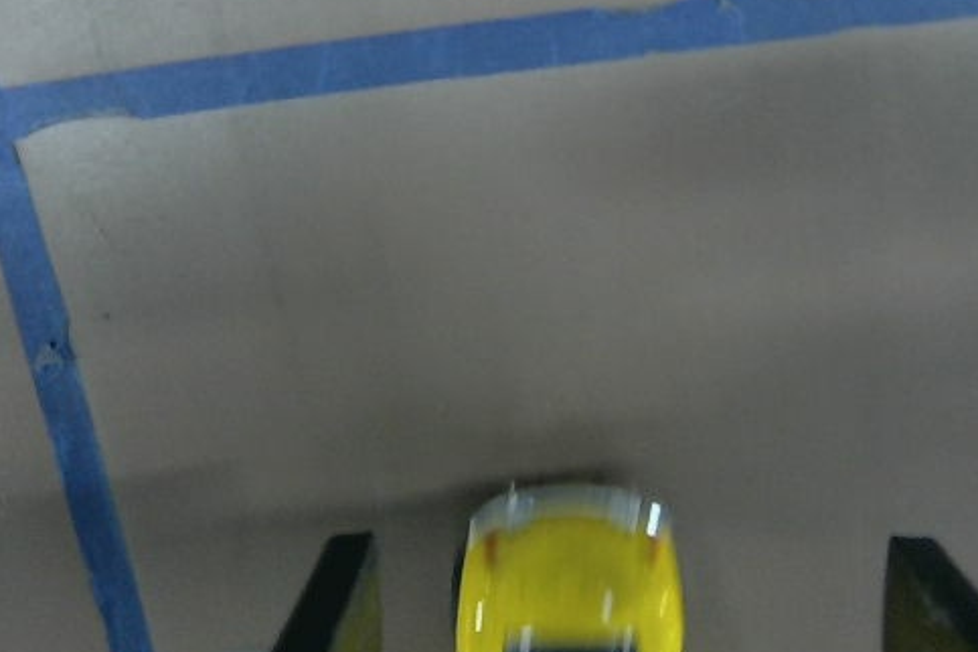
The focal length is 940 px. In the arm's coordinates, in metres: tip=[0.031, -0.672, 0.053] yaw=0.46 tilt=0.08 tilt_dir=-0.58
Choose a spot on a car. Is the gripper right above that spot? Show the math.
Car: pixel (572, 610)
Spot straight below the gripper: (598, 444)
Error right in the image ≈ -0.009 m
Error up in the image ≈ -0.018 m
Image right, in the arm's axes = (cos(yaw), sin(yaw)) = (cos(0.46), sin(0.46)) = (0.896, 0.444)
Image up, in the arm's axes = (-sin(yaw), cos(yaw)) = (-0.444, 0.896)
Move = error right · image right + error up · image up = -0.009 · (0.896, 0.444) + (-0.018) · (-0.444, 0.896) = (0.000, -0.020) m
New position = tip + move = (0.031, -0.672) + (0.000, -0.020) = (0.031, -0.692) m
Distance to move = √(0.000² + (-0.020)²) = 0.02000 m
Lined up (within 0.02 m)? 0.02000 ≥ 0.02, so no
